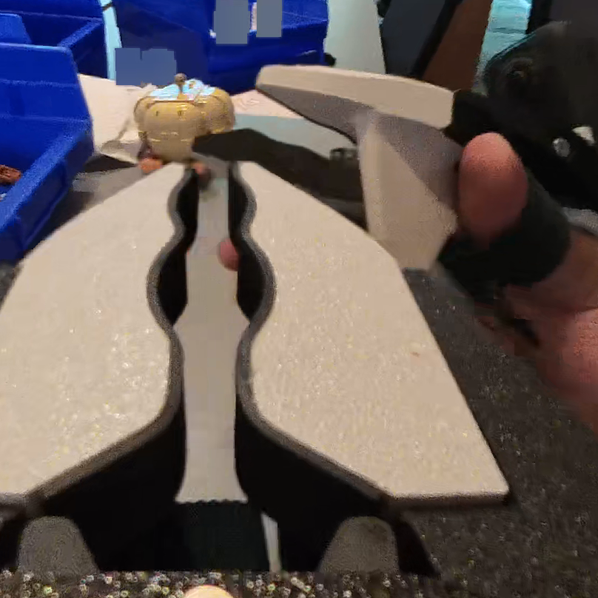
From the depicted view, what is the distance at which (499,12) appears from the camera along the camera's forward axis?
4218 mm

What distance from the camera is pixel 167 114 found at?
0.420 meters

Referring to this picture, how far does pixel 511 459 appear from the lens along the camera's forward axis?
0.242 feet

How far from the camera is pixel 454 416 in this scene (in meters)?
0.077

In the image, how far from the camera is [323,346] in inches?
3.28

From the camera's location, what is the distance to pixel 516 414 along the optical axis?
0.079m

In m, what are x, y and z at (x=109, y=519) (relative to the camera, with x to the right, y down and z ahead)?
(-0.023, 0.025, 0.072)

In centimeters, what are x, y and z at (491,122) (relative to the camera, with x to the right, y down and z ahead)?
(5.5, -5.3, 17.9)

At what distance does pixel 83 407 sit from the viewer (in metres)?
0.071

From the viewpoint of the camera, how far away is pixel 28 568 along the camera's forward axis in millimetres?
57

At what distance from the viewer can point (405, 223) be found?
0.171 m
